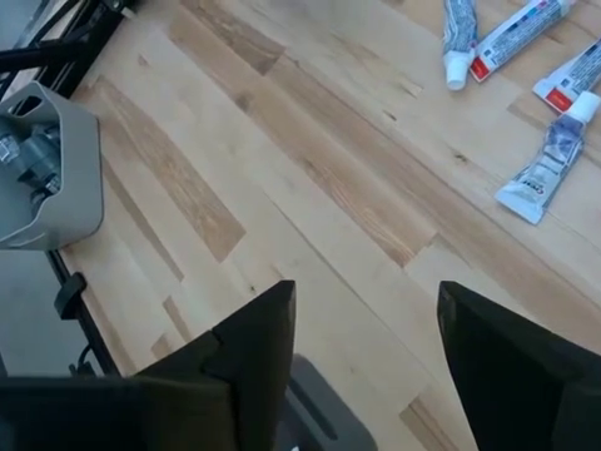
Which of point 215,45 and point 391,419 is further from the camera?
point 215,45

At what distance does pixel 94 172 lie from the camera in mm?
559

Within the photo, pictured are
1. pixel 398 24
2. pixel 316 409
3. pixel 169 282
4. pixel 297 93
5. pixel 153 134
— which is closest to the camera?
pixel 316 409

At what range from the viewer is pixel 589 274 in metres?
0.275

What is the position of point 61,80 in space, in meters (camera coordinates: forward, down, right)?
(0.627, -0.215, -0.353)

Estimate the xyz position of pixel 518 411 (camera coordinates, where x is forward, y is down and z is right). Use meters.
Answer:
(0.066, 0.032, 0.037)

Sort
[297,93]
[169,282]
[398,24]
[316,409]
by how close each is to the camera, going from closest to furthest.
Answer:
[316,409] → [398,24] → [297,93] → [169,282]

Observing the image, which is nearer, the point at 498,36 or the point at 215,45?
the point at 498,36

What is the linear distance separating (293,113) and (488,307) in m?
0.375

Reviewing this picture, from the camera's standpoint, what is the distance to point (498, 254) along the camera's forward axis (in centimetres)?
30.7

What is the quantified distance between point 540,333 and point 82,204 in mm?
555

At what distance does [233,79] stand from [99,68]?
0.876 feet

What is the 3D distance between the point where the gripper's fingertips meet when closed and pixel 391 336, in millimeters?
249

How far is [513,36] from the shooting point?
0.318m

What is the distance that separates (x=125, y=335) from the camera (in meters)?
0.493

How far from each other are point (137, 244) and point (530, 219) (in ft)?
1.417

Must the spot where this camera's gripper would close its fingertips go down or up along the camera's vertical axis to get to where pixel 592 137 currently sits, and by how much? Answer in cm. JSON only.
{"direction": "up", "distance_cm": 8.6}

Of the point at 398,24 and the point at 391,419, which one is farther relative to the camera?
the point at 398,24

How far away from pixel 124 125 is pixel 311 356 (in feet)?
1.325

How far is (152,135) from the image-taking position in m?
0.535

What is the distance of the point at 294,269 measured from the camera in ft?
1.300

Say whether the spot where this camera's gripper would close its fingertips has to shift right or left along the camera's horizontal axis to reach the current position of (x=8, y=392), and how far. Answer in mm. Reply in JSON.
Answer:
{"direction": "left", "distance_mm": 44}

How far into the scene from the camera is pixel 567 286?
28.0cm

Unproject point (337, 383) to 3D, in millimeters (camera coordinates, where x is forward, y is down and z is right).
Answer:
(354, 139, 33)

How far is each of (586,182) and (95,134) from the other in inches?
23.09

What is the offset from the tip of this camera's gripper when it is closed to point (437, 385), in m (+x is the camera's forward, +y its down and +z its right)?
(0.205, 0.107, 0.090)

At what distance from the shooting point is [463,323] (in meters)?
0.086
